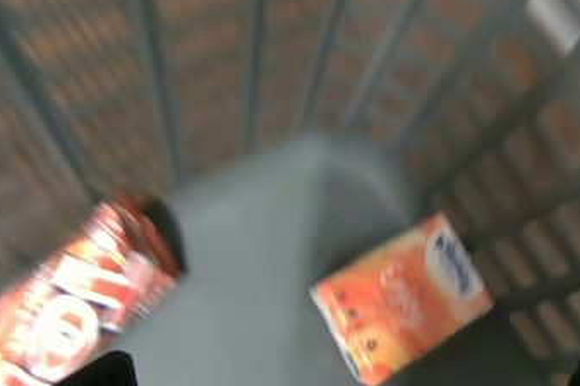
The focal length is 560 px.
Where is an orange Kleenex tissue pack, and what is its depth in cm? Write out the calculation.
Position in the image: (404, 299)
Edge pixels: (336, 341), (469, 259)
Span in pixels = sqrt((469 - 336)^2 + (341 - 259)^2) = 156 px
True span: about 7.4 cm
Distance from the camera = focal length * true span / span in pixels = 560 * 7.4 / 156 = 26.6 cm
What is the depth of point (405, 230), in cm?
29.0
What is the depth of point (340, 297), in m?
0.247
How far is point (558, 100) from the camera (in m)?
0.193
